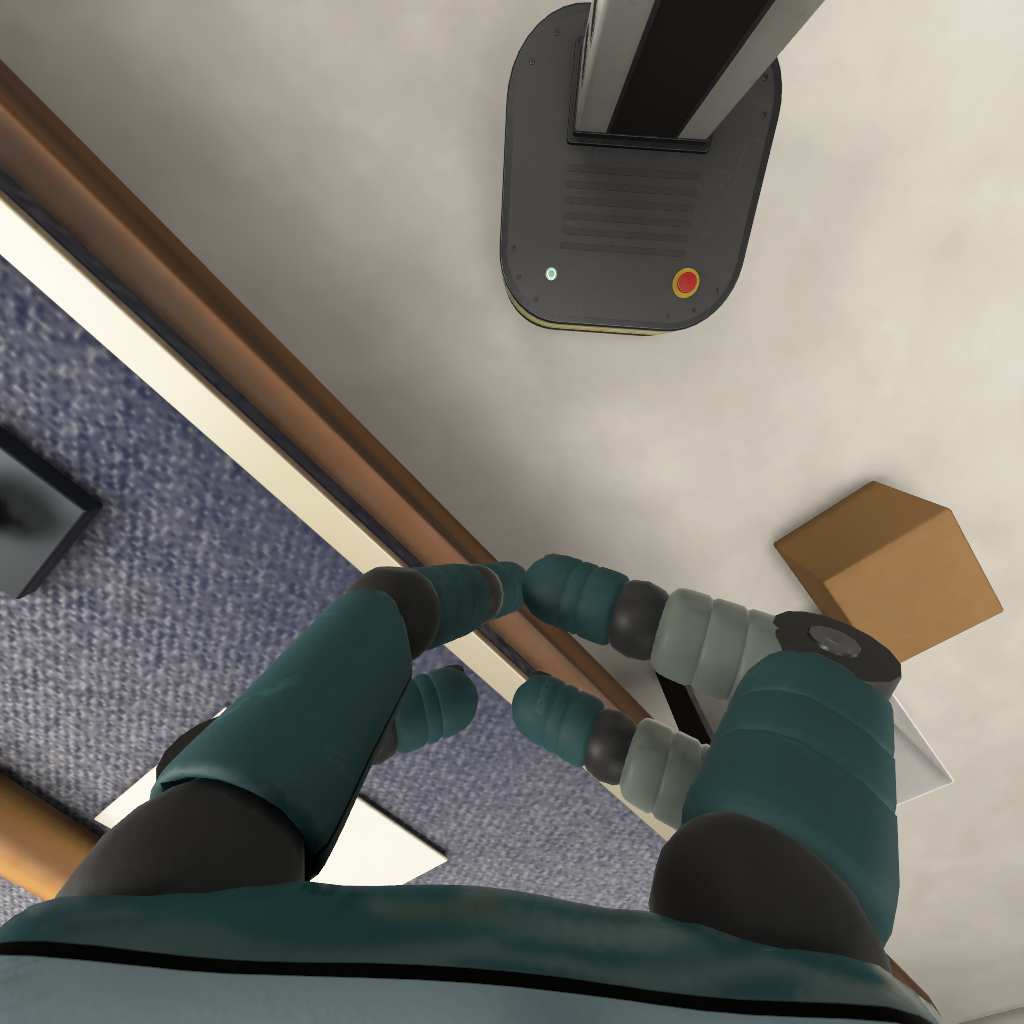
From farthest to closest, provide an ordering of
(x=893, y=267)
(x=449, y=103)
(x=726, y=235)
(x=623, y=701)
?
(x=893, y=267) → (x=449, y=103) → (x=726, y=235) → (x=623, y=701)

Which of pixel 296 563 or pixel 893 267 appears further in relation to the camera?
pixel 893 267

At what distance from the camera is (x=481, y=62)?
80.6 centimetres

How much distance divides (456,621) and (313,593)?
299 mm

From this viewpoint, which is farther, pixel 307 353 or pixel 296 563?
pixel 307 353

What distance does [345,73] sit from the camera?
0.818 m

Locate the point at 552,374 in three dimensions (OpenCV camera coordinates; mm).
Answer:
(103, -350, 1021)

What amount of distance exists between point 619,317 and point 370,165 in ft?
2.144

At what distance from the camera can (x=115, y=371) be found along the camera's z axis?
0.899 feet

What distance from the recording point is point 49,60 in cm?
82.4

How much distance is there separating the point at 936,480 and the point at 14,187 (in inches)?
66.65

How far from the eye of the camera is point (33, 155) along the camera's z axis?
246 mm

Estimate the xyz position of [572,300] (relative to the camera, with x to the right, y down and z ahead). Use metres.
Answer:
(0.112, -0.390, 0.740)

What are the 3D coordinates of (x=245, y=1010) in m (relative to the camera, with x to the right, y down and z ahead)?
(-0.015, 0.029, 0.023)

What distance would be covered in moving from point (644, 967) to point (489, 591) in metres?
0.073

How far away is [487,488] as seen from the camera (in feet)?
3.735

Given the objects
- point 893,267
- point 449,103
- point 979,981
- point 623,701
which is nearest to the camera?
point 623,701

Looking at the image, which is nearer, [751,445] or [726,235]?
[726,235]

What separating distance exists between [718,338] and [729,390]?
0.132 meters

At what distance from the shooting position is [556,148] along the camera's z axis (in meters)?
0.659

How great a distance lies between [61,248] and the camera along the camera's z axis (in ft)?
0.802

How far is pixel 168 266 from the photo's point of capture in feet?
0.878

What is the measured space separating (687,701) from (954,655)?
93.2 centimetres
